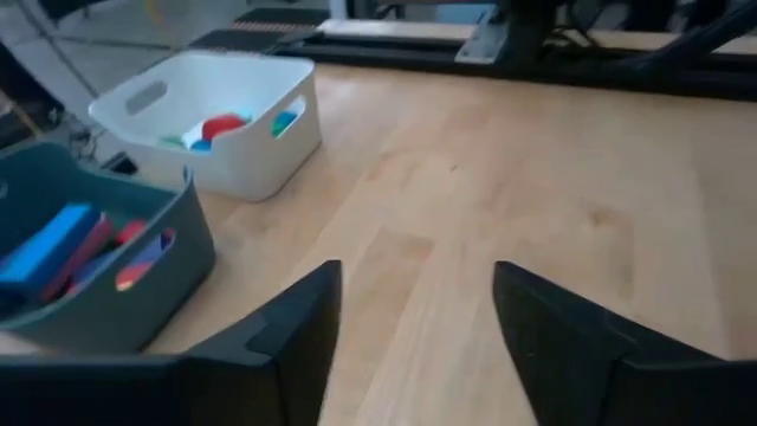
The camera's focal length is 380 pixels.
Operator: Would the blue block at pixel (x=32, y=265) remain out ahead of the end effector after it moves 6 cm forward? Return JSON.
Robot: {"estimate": true}
